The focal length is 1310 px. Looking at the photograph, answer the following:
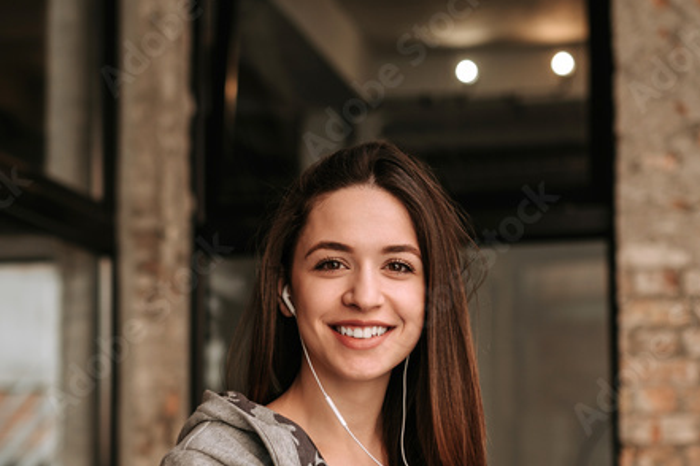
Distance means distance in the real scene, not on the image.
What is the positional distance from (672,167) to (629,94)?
1.05ft

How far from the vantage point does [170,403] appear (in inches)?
205

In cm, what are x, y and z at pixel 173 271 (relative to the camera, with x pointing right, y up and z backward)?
(-72, -16, -531)

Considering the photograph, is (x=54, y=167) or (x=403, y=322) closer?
(x=403, y=322)

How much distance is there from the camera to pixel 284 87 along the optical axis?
5588mm

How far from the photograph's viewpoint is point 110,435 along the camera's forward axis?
5127mm

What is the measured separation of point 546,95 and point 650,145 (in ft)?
1.79

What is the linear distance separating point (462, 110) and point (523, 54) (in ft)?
1.06

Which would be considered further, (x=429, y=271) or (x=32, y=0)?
(x=32, y=0)

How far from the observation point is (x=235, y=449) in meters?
1.63

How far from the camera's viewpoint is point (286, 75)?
5.60 meters

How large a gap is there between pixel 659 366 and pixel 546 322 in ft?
1.84

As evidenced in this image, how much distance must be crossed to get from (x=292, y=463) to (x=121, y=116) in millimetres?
3875

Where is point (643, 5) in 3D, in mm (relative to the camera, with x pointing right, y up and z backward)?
(1099, 850, -5045)

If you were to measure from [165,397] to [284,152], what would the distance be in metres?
1.14

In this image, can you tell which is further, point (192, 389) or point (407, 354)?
point (192, 389)

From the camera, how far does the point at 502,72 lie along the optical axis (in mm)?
5415

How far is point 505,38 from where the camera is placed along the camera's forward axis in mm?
5433

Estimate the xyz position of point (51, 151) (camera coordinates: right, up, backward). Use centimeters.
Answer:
(-110, 30, -478)

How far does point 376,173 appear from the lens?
6.31ft

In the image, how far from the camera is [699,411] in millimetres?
4792
